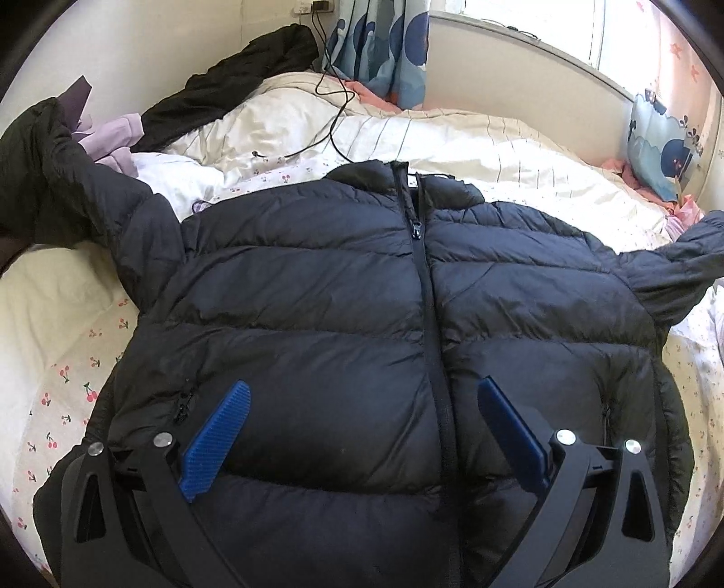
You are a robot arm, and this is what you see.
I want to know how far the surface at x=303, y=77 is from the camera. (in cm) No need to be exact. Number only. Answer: 54
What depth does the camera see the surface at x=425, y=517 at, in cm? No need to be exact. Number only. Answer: 9
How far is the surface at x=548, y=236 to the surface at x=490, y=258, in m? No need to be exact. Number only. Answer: 0.11
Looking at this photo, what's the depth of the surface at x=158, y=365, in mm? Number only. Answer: 136
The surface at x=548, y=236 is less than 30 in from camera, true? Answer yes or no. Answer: yes
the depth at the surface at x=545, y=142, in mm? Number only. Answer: 632
